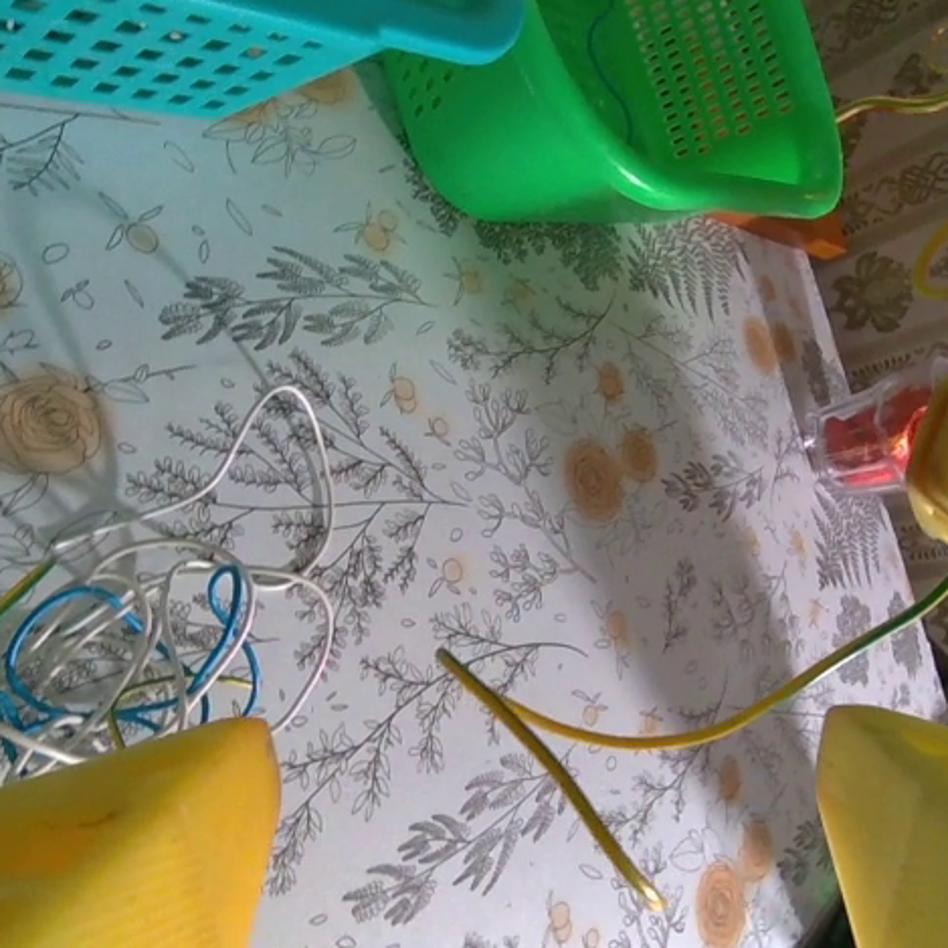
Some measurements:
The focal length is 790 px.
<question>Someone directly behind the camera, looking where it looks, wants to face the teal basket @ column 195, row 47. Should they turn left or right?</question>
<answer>Left.</answer>
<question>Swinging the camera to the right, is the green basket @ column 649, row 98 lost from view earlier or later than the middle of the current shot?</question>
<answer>Later.</answer>
